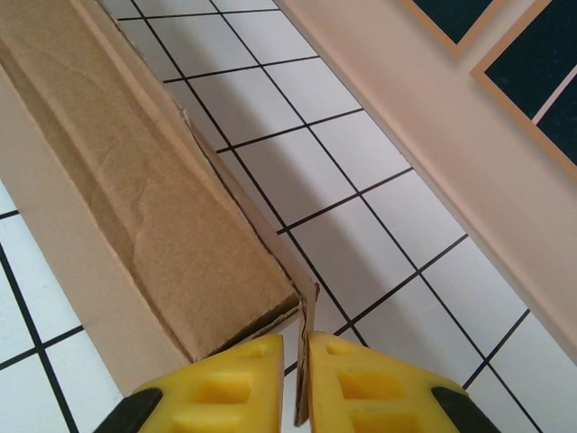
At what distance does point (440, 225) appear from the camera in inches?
15.59

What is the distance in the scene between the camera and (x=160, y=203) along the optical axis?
0.12 metres

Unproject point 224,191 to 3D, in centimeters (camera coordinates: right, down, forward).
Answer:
(-2.1, -1.0, 11.9)

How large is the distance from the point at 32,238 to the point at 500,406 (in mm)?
402

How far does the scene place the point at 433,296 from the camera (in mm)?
344

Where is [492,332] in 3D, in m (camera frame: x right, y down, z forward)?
(0.201, 0.110, 0.347)

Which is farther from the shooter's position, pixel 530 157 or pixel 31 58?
pixel 530 157

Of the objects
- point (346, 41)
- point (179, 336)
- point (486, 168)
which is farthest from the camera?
point (346, 41)

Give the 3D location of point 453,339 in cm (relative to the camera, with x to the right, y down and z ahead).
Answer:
(15.3, 11.0, 32.7)

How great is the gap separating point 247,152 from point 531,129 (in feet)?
0.94

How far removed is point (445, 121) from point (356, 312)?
258 millimetres

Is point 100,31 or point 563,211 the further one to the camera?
point 563,211

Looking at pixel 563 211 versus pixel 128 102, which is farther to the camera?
pixel 563 211

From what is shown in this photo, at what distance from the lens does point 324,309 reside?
0.30 metres

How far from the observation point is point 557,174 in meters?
0.35

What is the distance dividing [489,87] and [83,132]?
1.285ft

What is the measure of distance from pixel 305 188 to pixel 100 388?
0.772 ft

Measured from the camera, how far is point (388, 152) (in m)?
0.43

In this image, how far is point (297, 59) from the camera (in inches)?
18.16

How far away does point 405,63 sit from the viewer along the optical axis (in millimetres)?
432

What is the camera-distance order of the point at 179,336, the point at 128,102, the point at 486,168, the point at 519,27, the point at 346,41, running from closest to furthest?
the point at 179,336, the point at 128,102, the point at 519,27, the point at 486,168, the point at 346,41

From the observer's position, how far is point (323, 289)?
309 mm

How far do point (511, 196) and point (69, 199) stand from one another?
0.42 m
